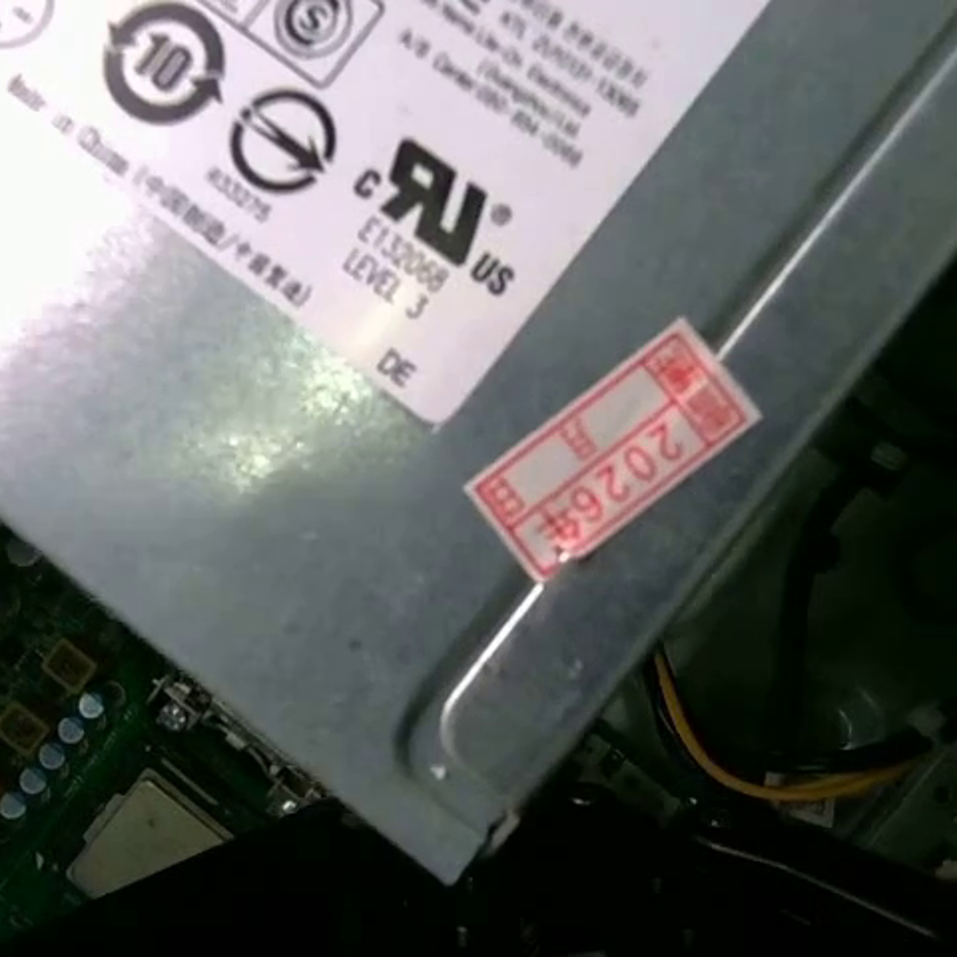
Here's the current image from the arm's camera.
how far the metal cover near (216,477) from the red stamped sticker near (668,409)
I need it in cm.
2.5 centimeters
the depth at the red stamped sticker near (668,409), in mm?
42 millimeters
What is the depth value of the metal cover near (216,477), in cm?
4.3 centimeters
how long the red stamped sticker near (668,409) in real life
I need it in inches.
0.6 inches
